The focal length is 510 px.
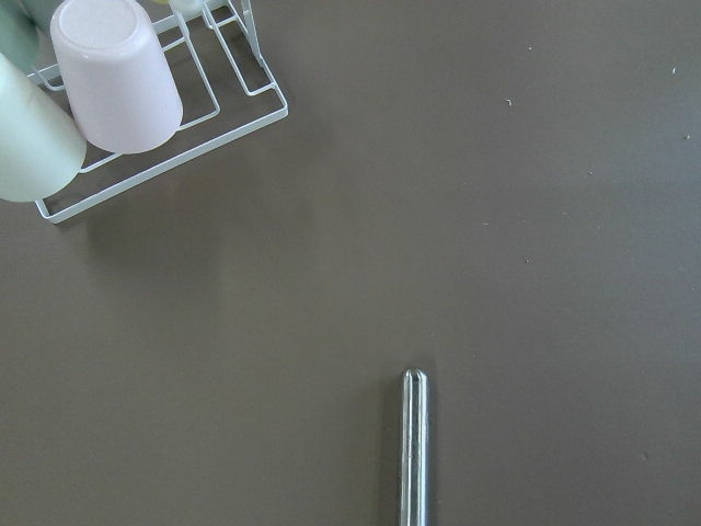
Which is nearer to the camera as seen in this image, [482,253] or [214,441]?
[214,441]

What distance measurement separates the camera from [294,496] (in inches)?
15.79

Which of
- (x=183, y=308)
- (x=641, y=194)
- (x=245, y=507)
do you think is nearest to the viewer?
(x=245, y=507)

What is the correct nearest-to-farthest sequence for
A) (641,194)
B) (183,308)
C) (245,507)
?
(245,507), (183,308), (641,194)

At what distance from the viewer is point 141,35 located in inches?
12.08

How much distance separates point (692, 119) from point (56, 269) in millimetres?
601

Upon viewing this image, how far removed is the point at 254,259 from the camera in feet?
1.440

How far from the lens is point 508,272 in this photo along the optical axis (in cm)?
45.0

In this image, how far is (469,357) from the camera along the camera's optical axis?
1.419 ft

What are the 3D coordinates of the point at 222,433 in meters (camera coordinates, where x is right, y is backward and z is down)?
(-0.102, -0.408, 0.134)

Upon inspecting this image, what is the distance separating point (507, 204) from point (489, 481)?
0.782 ft

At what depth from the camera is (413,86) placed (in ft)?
1.584

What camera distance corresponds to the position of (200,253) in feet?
1.433

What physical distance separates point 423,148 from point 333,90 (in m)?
0.100

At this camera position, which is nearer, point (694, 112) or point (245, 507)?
point (245, 507)

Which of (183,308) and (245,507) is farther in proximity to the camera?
(183,308)

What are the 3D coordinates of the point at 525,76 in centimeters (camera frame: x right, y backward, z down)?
(16.8, -49.2, -18.4)

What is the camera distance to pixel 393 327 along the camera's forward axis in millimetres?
434

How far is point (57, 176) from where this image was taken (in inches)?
13.84

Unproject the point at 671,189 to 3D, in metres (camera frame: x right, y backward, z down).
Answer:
(0.301, -0.477, -0.072)

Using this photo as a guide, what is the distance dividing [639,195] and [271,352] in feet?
1.198

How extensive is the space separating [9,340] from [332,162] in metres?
0.307

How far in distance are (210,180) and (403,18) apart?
0.246 metres
